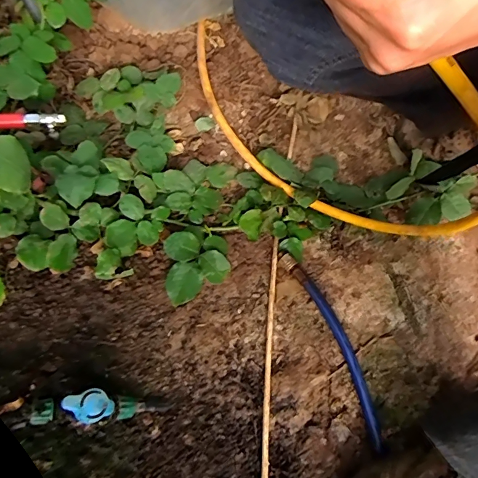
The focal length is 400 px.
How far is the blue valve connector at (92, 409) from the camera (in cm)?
39.5
